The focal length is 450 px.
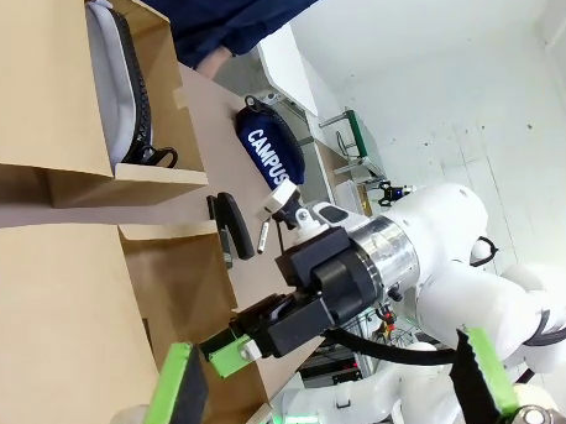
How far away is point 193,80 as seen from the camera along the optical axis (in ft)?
2.603

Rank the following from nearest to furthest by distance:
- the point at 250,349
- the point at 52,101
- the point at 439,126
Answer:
the point at 52,101
the point at 250,349
the point at 439,126

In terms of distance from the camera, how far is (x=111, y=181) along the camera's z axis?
0.375 m

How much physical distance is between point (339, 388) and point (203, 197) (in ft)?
1.972

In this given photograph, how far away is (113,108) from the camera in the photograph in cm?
40.6

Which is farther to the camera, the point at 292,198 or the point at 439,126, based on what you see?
the point at 439,126

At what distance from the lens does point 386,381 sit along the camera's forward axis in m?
0.960

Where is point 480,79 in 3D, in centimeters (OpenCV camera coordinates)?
(163.6, -112.7, 340.6)

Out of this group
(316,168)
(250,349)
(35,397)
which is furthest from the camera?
(316,168)

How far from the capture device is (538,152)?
10.702 feet

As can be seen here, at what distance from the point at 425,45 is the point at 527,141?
1.152m

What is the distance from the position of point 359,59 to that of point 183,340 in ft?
10.777

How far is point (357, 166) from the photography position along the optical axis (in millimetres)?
2226

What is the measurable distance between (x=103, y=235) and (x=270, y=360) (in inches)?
19.30

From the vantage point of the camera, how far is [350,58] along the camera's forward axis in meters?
3.377

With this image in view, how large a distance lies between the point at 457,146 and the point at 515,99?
66.4 cm

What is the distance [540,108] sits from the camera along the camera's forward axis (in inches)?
128.02

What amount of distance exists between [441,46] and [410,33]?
0.400 m

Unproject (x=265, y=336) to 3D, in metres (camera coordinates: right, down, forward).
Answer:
(-0.016, 0.106, 0.371)

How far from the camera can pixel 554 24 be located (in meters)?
2.966

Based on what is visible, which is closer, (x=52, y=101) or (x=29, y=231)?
(x=29, y=231)

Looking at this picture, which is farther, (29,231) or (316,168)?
(316,168)

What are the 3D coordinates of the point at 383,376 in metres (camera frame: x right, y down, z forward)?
(0.233, 0.383, 0.981)
